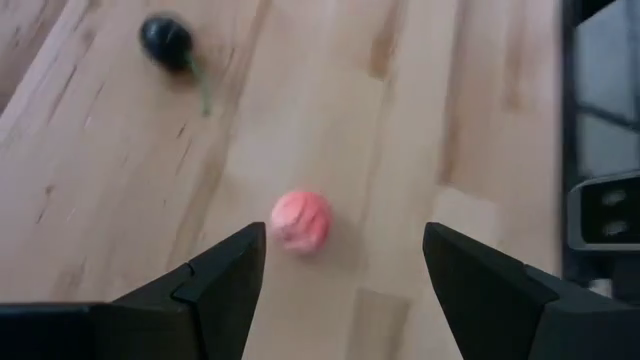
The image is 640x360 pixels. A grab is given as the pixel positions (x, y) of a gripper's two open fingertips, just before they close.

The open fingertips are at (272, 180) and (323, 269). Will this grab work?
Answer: Yes

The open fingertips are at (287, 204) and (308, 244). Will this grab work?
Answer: No

